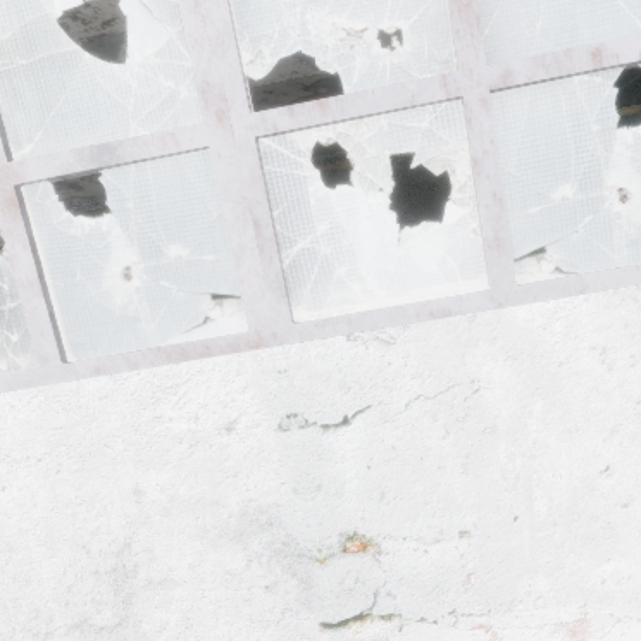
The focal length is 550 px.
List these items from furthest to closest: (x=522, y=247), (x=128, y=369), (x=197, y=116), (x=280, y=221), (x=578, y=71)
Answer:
(x=280, y=221) > (x=197, y=116) > (x=522, y=247) > (x=128, y=369) > (x=578, y=71)

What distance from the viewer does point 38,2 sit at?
761 centimetres

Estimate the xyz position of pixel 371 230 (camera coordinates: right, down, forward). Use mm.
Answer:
(2024, -3408, 20988)

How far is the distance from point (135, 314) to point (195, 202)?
40.5ft

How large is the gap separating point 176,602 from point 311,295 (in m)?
6.89

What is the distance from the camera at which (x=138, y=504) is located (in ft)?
11.5

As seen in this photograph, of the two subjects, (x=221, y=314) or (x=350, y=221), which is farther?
(x=350, y=221)

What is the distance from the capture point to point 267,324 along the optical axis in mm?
3272

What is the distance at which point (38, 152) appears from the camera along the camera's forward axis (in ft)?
47.8

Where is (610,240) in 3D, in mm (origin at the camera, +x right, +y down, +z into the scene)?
(7184, -1967, 13042)

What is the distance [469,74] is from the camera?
9.67ft

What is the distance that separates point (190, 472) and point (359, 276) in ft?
59.7

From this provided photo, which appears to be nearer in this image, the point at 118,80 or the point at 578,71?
the point at 578,71

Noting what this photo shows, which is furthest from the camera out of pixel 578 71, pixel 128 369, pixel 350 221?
pixel 350 221

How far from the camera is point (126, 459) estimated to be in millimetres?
3463

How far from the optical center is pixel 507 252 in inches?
119

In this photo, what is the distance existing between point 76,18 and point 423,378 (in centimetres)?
778

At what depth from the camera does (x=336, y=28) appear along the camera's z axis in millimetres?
9729

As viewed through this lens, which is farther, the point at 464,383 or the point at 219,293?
the point at 219,293

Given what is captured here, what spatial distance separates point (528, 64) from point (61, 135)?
13.0 m

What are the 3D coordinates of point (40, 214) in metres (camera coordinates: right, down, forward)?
(-10.71, -4.06, 22.68)

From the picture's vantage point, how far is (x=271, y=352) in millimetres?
3254

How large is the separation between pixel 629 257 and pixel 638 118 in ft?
24.3
